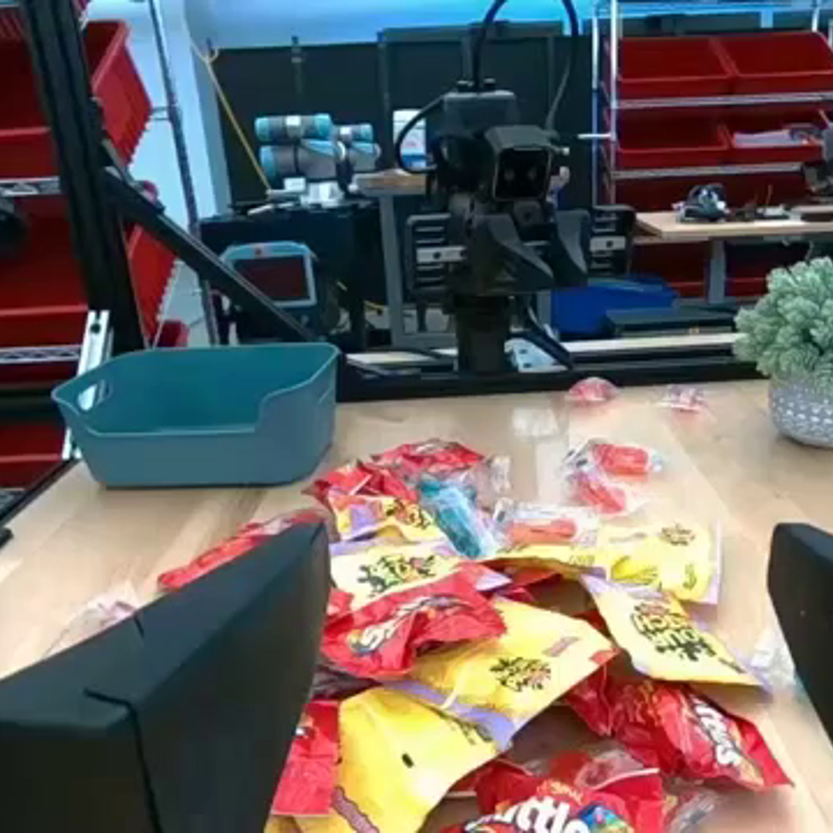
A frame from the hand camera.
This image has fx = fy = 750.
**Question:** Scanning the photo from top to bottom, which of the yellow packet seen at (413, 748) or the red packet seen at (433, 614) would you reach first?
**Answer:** The red packet.

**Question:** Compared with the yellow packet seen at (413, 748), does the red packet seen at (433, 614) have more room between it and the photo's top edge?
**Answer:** No.

